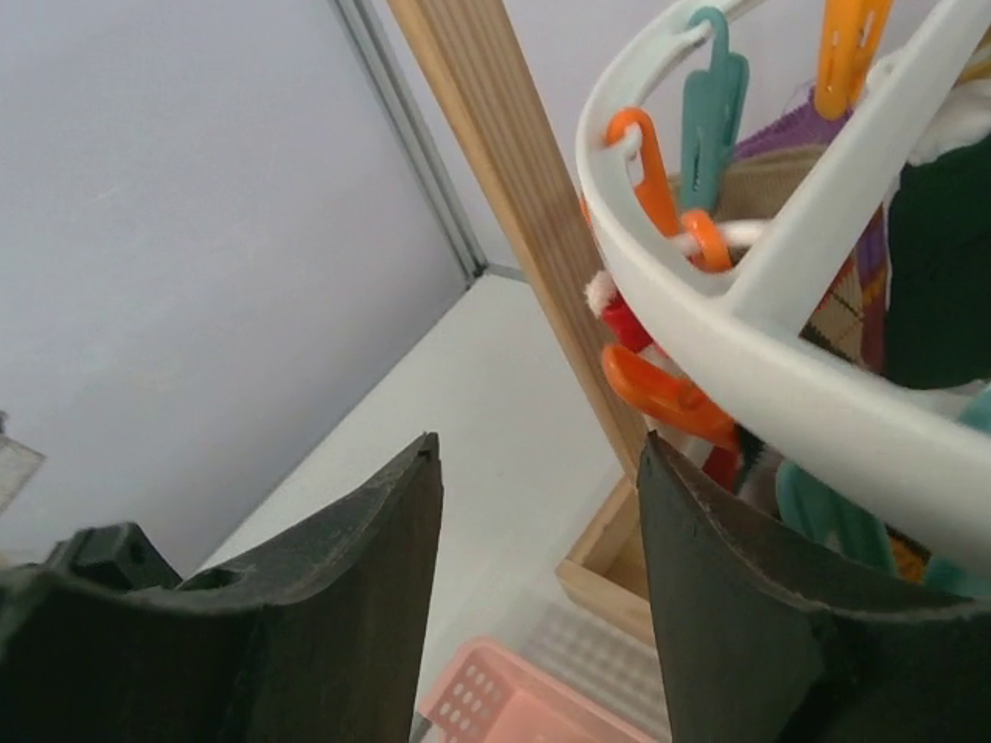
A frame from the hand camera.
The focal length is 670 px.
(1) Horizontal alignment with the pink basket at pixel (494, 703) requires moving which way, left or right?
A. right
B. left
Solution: B
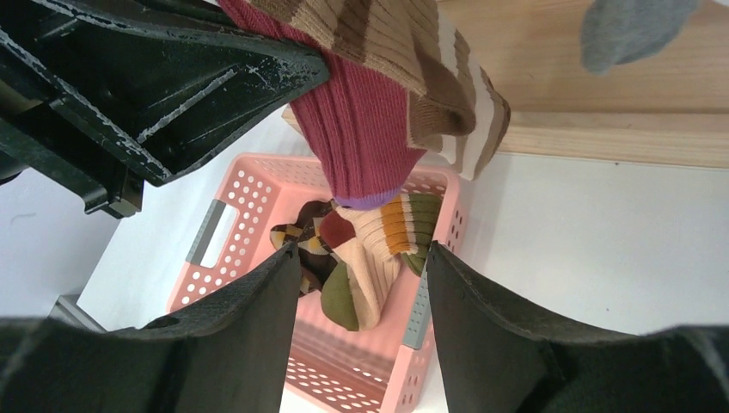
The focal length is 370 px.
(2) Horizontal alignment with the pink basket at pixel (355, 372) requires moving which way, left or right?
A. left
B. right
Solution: A
